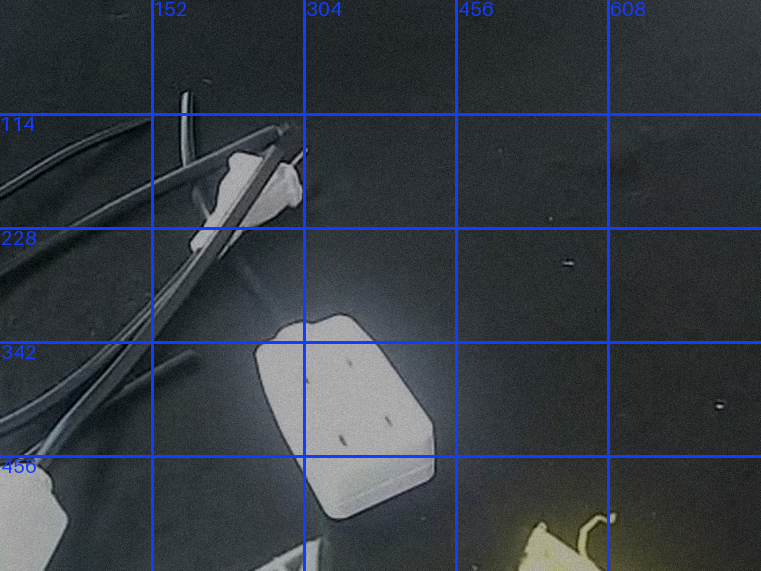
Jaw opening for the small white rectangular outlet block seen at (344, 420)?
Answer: 3.2 centimetres
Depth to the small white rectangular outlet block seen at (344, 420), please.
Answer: 20.3 centimetres
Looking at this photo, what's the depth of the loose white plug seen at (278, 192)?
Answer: 27.0 centimetres
